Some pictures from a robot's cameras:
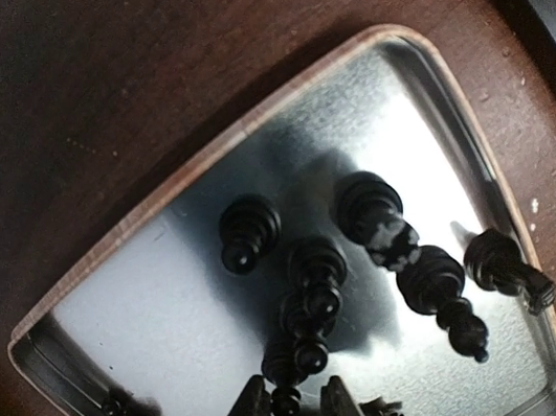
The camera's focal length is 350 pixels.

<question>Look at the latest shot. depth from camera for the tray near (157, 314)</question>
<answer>~0.104 m</answer>
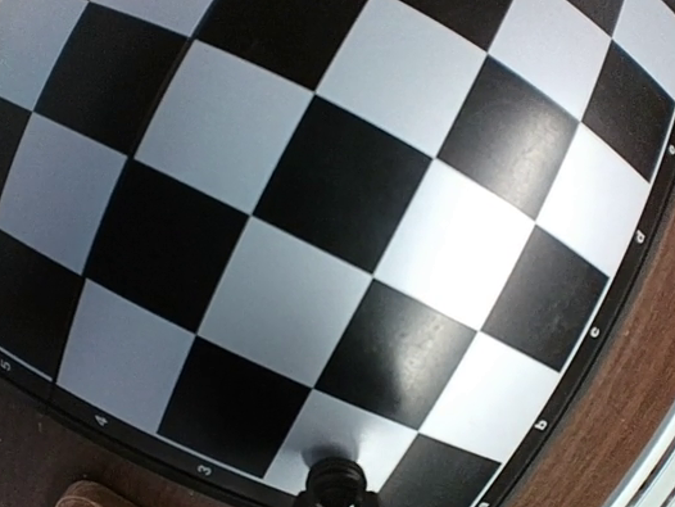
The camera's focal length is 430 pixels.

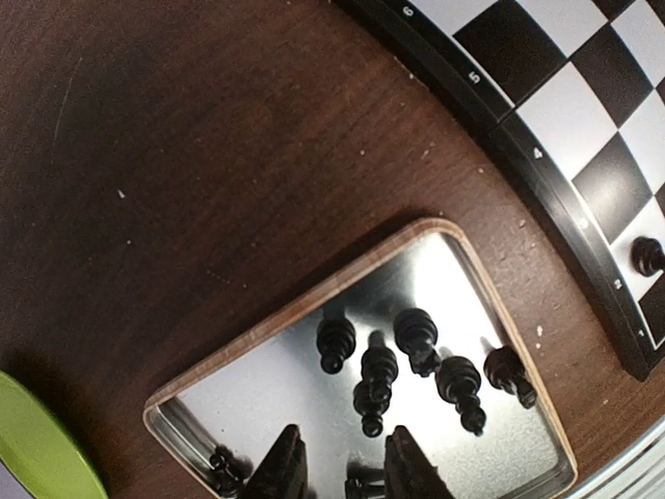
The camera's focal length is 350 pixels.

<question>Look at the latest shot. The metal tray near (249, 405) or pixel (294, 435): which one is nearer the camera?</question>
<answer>pixel (294, 435)</answer>
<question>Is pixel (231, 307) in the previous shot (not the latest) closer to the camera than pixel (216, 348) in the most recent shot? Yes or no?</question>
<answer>yes</answer>
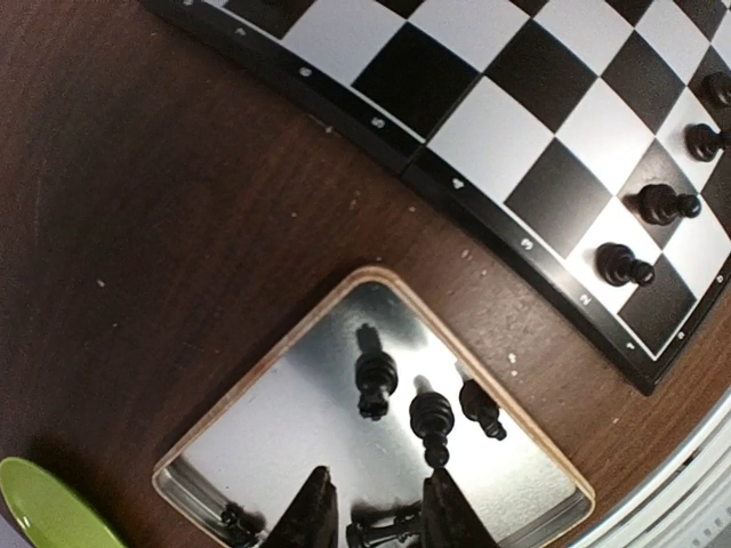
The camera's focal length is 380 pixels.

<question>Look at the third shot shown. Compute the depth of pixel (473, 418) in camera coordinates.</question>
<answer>~0.108 m</answer>
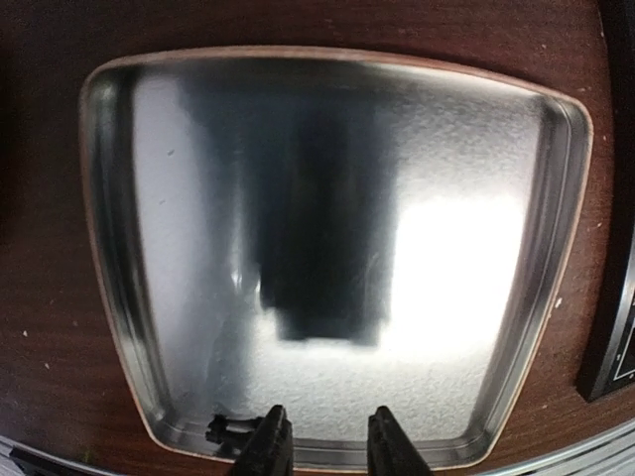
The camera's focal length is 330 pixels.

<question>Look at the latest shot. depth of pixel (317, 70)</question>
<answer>~0.093 m</answer>
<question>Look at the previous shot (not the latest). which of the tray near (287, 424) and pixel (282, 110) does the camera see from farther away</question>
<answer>the tray near (287, 424)</answer>
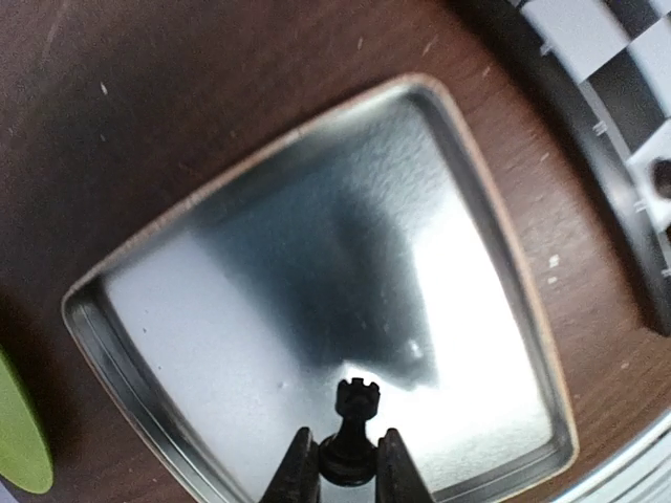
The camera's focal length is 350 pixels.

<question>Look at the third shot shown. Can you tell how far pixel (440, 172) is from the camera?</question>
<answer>~0.123 m</answer>
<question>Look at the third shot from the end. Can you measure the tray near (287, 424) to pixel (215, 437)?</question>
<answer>~0.041 m</answer>
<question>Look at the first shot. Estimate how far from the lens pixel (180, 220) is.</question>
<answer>~0.094 m</answer>
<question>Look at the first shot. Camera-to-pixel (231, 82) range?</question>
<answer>~0.084 m</answer>
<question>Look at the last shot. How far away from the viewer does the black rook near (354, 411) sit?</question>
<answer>~0.080 m</answer>
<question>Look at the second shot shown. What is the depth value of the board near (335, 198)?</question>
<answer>~0.098 m</answer>
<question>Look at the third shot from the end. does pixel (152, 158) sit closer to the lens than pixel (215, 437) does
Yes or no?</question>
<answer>yes</answer>
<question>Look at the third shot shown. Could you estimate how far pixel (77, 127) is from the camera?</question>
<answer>~0.128 m</answer>
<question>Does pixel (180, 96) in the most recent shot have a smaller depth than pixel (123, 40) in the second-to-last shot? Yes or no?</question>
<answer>no</answer>
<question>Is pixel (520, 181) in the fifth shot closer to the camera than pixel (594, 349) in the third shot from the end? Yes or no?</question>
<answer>yes</answer>
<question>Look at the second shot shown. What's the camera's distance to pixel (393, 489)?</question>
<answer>~0.109 m</answer>
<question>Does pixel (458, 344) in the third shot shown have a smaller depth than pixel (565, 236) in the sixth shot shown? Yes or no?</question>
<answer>no</answer>
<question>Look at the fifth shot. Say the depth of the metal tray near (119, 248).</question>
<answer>~0.109 m</answer>
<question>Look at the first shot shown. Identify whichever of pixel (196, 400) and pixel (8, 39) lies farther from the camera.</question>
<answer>pixel (196, 400)</answer>
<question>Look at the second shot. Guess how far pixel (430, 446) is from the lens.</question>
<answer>~0.108 m</answer>
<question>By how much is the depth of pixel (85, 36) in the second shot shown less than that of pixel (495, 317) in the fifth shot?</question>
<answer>0.034 m</answer>
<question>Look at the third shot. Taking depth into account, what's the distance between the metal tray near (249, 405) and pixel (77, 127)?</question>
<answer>~0.158 m</answer>
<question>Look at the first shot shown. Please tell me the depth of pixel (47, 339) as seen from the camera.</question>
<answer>~0.110 m</answer>
